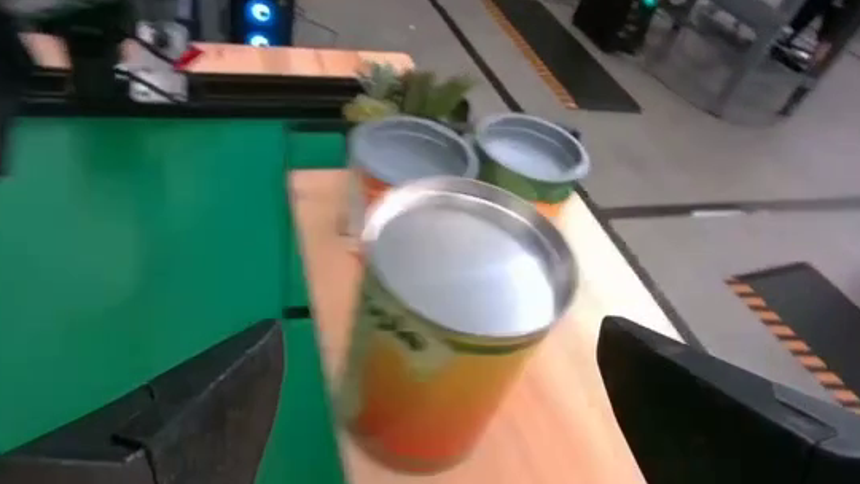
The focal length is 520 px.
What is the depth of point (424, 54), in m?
2.81
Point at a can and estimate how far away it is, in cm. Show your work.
Pixel: (534, 158)
Edge pixels: (476, 128), (574, 182)
Span in pixels = sqrt((574 - 476)^2 + (182 - 128)^2) = 112 px
Physical span ≈ 6.3 cm
Depth = focal length * physical span / span in pixels = 520 * 6.3 / 112 = 29.2 cm
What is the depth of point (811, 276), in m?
1.91
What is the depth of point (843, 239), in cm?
213.6
